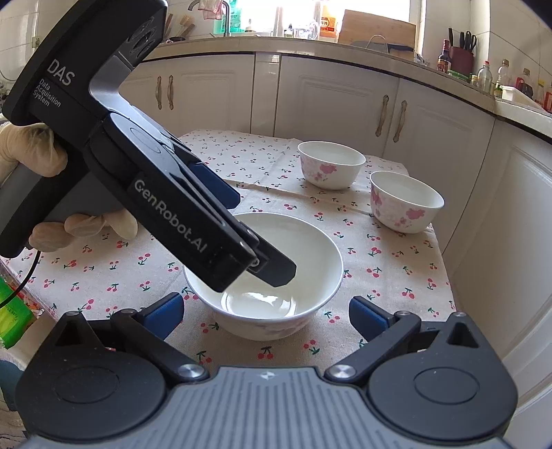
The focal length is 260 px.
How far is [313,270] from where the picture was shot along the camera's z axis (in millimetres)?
179

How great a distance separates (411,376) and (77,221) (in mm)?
167

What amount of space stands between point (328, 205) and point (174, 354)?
12.44 inches

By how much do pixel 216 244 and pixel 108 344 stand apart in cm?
5.7

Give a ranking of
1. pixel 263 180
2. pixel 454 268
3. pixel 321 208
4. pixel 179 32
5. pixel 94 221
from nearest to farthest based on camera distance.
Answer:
pixel 94 221
pixel 321 208
pixel 263 180
pixel 454 268
pixel 179 32

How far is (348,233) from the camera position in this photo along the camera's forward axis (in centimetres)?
30.1

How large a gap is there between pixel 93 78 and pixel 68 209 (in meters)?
0.076

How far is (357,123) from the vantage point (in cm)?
74.0

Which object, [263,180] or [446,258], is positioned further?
[446,258]

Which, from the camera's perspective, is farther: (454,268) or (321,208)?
(454,268)

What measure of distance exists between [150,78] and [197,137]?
0.555 meters

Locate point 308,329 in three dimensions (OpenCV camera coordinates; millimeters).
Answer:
(31, 72, 190)

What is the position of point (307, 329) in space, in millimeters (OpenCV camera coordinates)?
(30, 71, 190)

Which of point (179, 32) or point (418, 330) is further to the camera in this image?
point (179, 32)

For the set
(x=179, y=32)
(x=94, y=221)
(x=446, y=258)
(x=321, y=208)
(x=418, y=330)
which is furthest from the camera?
(x=179, y=32)

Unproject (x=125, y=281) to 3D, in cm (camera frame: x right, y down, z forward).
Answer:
(-13.5, 4.2, 21.5)

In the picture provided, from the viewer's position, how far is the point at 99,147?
0.077 meters

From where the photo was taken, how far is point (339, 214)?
335 mm

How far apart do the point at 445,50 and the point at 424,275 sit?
1.201 metres

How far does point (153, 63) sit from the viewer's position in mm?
778

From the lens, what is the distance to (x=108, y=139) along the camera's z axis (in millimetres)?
77

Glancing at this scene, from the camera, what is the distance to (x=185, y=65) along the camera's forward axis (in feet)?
2.513

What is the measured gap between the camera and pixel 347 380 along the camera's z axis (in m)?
0.054
